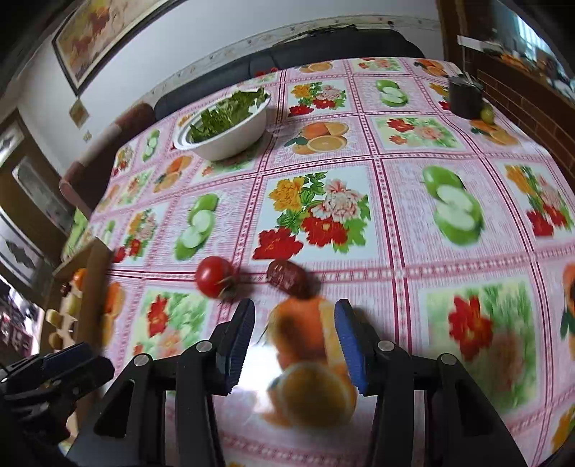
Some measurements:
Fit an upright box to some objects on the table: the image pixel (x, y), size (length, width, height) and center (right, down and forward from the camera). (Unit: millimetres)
1. dried red date: [286, 276], [29, 18, 16], [1, 31, 144] mm
2. red tomato: [215, 278], [30, 25, 25], [-50, 34, 155] mm

